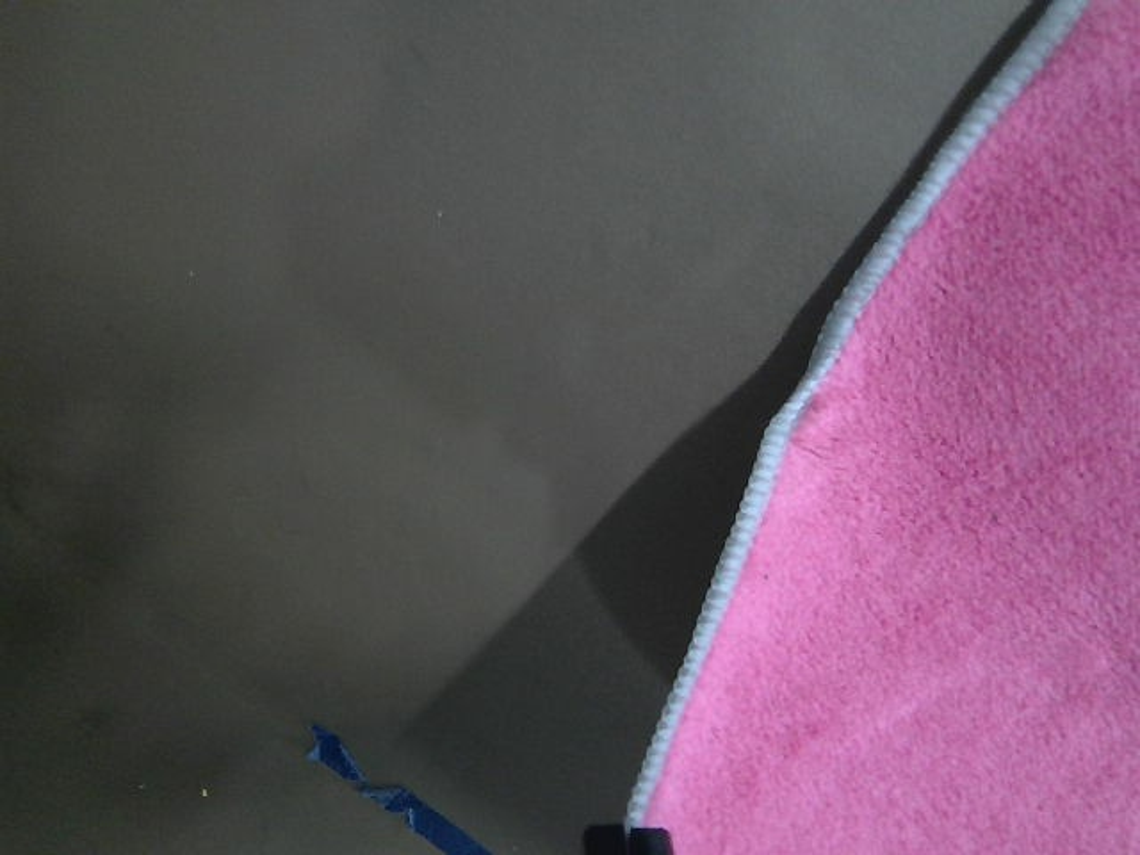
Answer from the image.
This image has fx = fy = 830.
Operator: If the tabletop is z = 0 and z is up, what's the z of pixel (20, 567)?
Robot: Its height is 0 mm.
